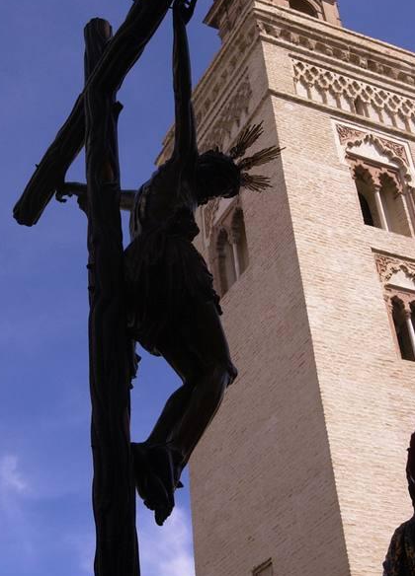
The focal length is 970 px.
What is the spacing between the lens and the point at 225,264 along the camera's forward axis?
705 inches

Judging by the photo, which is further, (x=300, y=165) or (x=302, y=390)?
(x=300, y=165)

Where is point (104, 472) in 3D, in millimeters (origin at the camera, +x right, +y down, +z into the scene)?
(-217, 390, 2041)

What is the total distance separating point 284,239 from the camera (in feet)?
51.3

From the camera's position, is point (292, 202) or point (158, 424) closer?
point (158, 424)

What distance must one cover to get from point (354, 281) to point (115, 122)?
42.3 ft

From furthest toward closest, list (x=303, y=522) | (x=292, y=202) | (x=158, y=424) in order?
(x=292, y=202) > (x=303, y=522) > (x=158, y=424)

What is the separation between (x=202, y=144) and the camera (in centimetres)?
1947

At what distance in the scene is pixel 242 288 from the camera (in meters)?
16.6

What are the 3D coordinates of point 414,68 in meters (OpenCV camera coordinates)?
(4.35, -4.63, 20.70)

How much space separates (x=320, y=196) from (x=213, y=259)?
2.55m

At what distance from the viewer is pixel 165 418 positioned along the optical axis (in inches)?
89.8

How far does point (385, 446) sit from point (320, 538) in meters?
1.73

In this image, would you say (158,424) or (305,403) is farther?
(305,403)

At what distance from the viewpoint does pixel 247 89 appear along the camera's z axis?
18.7 m

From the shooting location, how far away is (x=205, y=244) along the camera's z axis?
18546 mm

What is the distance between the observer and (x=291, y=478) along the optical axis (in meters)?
13.5

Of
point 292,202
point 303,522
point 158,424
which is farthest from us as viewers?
point 292,202

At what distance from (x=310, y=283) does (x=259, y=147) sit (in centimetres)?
327

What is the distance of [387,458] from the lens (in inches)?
521

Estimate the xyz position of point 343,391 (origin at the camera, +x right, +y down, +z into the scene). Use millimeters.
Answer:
(1903, 1447, 13729)

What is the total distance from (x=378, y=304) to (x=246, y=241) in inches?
121

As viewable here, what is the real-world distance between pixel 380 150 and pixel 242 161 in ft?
53.5
